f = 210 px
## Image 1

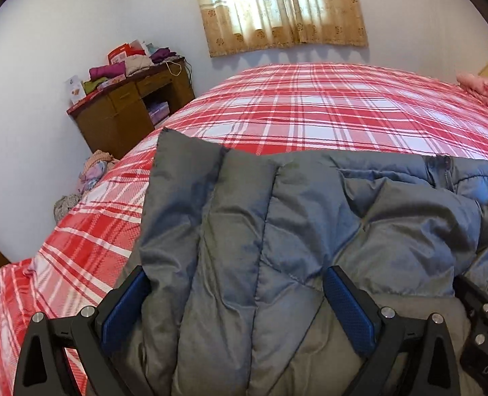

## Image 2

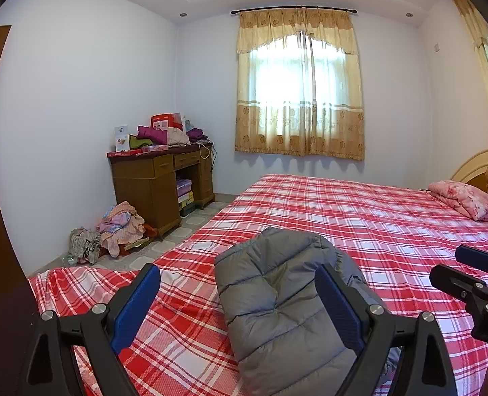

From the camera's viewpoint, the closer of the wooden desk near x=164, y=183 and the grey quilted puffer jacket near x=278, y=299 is the grey quilted puffer jacket.
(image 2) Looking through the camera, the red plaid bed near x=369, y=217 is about 73 cm away.
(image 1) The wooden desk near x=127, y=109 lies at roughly 118 cm from the camera.
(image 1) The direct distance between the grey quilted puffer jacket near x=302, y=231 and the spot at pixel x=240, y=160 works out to 6 cm.
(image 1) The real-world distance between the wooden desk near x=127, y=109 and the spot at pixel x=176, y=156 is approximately 142 cm.
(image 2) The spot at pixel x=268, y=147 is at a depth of 218 cm.
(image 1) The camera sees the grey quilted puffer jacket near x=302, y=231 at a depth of 10 cm.
